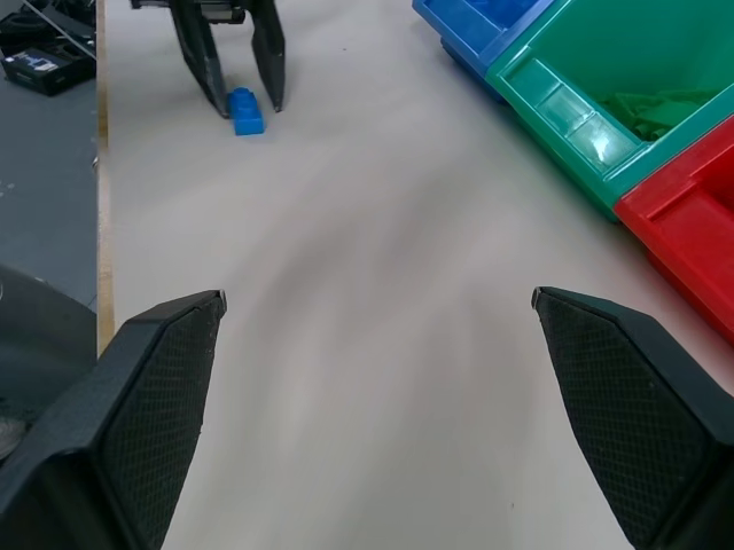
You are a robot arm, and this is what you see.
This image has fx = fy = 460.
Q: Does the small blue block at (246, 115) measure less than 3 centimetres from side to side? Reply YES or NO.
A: YES
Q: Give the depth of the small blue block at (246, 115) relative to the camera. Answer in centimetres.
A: 24.9 centimetres, roughly.
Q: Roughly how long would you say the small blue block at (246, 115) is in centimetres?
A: Roughly 2.9 centimetres.
